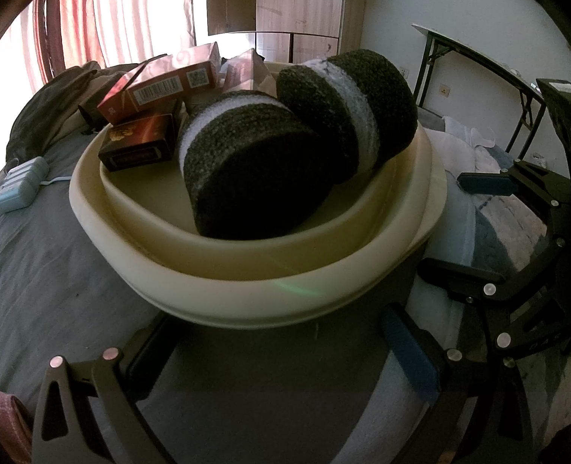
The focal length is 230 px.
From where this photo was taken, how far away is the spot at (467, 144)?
7.7 in

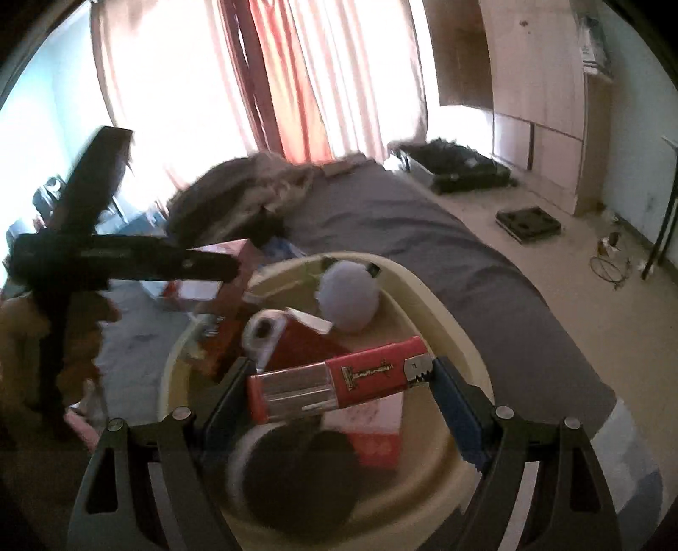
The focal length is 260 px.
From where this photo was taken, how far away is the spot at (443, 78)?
49.8 in

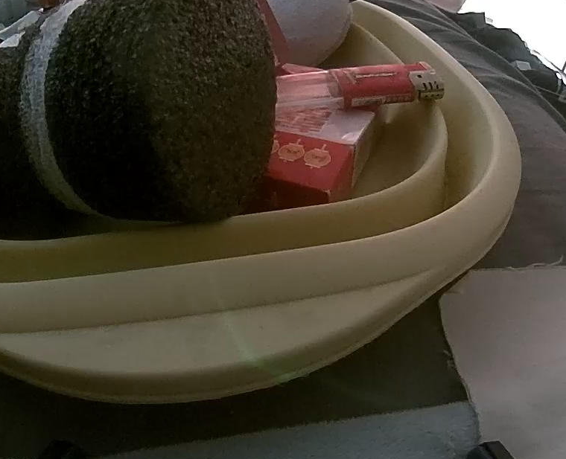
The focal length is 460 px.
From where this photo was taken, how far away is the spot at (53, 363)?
2.9 in

